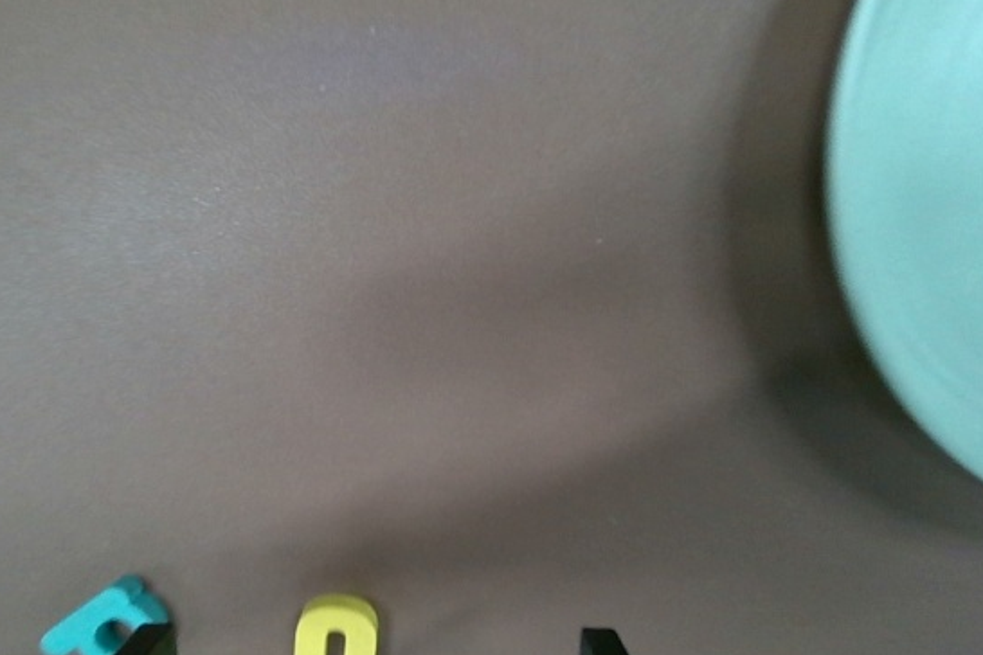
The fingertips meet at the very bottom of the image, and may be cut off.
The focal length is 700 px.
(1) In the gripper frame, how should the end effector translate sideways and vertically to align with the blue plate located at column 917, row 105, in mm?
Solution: Right 131 mm, then up 129 mm.
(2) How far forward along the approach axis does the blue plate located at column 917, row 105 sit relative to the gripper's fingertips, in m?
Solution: 0.020 m.
